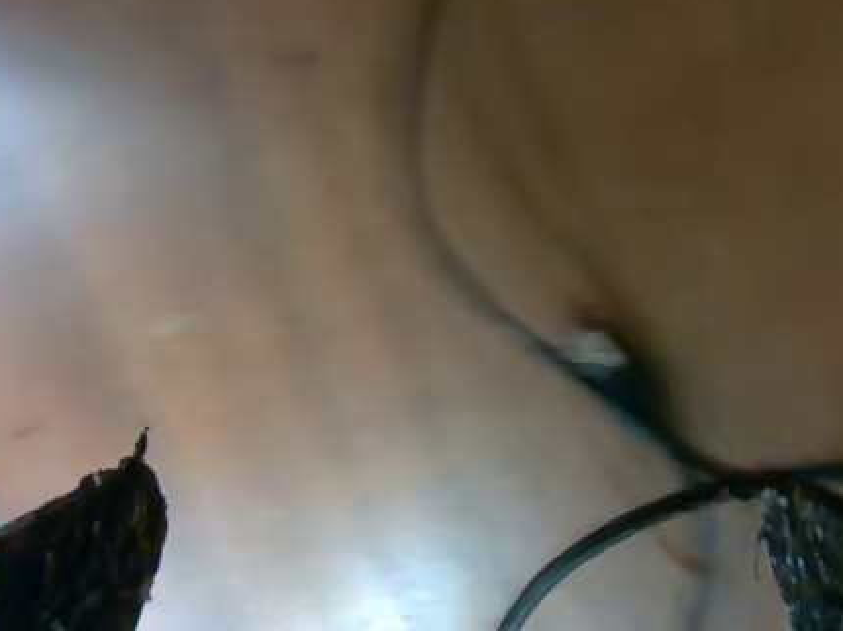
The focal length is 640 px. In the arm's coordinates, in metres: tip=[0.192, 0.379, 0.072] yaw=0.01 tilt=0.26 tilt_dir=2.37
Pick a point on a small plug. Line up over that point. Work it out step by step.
Small plug: pixel (606, 357)
Spot straight below the gripper: (534, 323)
Gap right in the image ≈ 0.020 m
Gap up in the image ≈ -0.008 m
Image right, in the arm's axes = (cos(yaw), sin(yaw)) = (cos(0.01), sin(0.01)) = (1.000, 0.010)
Image up, in the arm's axes = (-sin(yaw), cos(yaw)) = (-0.010, 1.000)
Move = gap right × image right + gap up × image up = 0.020 × (1.000, 0.010) + (-0.008) × (-0.010, 1.000) = (0.020, -0.008) m
New position = tip + move = (0.192, 0.379) + (0.020, -0.008) = (0.212, 0.371) m
Distance to move = √(0.020² + (-0.008)²) = 0.022 m
Lined up already (within 0.02 m)? 0.022 ≥ 0.02, so no
